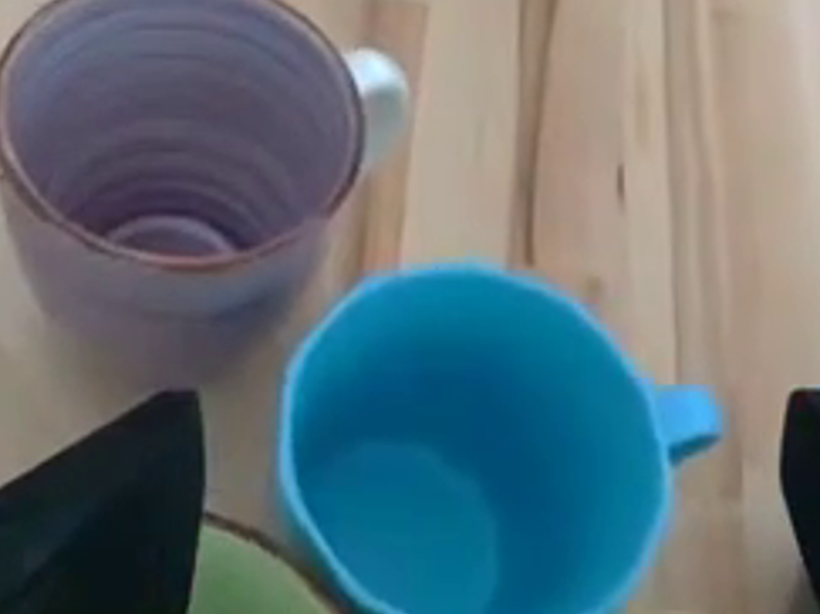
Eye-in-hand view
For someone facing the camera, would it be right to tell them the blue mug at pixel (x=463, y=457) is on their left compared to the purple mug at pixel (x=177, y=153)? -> Yes.
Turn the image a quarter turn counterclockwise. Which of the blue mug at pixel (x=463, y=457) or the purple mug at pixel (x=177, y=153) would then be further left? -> The purple mug.
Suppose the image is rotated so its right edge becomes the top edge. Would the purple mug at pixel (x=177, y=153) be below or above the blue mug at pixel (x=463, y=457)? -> Below.
